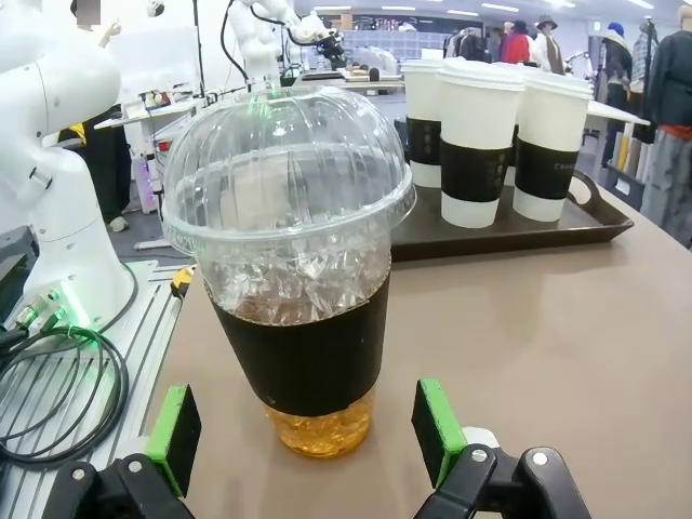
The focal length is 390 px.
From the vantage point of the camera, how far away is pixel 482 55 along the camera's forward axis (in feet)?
17.38

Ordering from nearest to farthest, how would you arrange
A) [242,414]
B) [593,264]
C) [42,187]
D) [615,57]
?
[242,414] → [593,264] → [42,187] → [615,57]

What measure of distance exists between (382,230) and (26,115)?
0.49m

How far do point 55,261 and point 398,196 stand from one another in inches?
20.88

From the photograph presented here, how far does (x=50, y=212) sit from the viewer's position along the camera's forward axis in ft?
1.33

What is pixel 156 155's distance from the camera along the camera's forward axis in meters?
2.18

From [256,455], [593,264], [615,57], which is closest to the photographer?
[256,455]

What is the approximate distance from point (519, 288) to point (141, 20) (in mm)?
2576

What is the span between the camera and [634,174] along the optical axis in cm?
246.4

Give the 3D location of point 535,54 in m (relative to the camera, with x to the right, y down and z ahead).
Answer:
(2.490, -2.828, 4.183)

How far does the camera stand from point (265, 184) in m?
0.11

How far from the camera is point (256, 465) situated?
0.19 m

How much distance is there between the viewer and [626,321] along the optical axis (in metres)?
0.28

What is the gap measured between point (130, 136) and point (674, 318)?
9.102 feet

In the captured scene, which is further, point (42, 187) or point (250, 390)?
point (42, 187)

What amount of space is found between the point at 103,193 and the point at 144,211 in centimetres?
58.7

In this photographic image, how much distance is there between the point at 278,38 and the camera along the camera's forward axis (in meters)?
2.09

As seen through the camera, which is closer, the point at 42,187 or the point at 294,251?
the point at 294,251

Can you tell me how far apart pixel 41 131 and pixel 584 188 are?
30.21 inches

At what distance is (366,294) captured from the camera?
0.448ft

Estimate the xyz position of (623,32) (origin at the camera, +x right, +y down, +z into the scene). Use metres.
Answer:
(2.973, -2.540, 2.862)

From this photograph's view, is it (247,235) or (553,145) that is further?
(553,145)

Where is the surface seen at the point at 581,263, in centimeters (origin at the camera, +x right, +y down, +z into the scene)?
(24.3, -0.6, 35.6)
